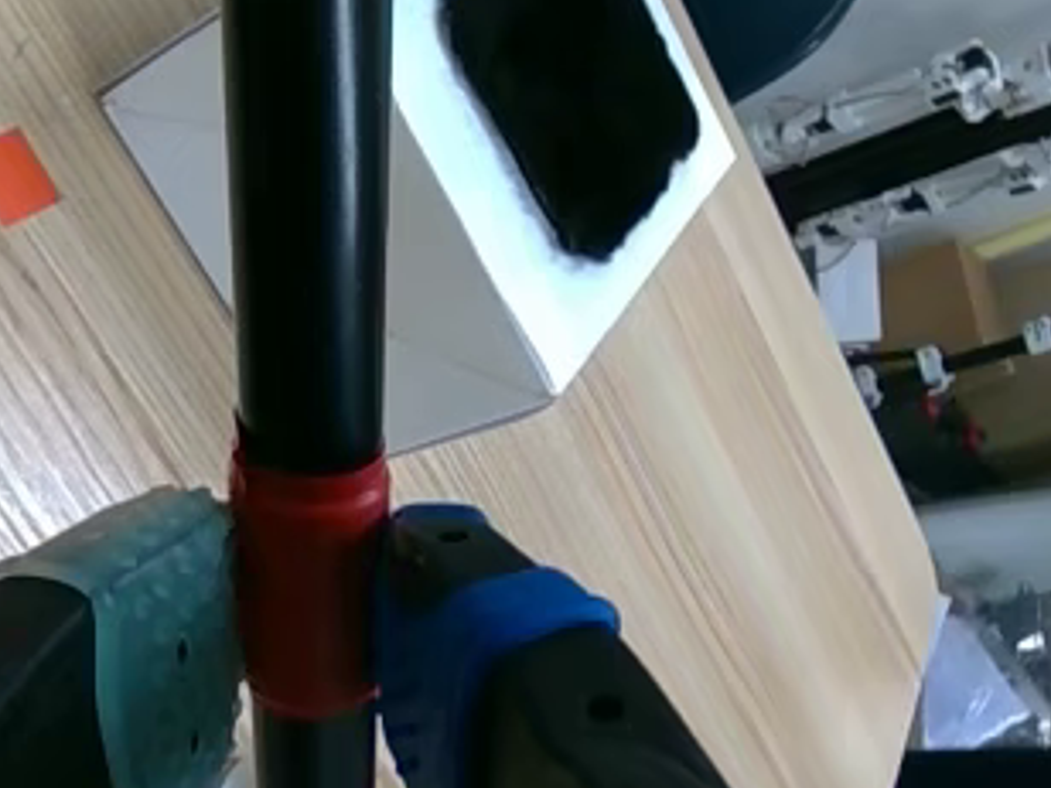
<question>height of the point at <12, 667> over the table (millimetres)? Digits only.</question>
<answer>173</answer>
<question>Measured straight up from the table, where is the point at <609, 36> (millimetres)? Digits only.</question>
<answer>80</answer>
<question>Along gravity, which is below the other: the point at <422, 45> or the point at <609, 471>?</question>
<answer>point at <609, 471></answer>
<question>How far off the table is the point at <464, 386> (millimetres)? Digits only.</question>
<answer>56</answer>
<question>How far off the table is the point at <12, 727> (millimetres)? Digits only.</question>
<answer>174</answer>
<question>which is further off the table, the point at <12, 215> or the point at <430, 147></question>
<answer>point at <430, 147></answer>
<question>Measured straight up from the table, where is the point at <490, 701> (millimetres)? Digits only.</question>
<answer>192</answer>
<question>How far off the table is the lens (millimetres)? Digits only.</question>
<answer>251</answer>
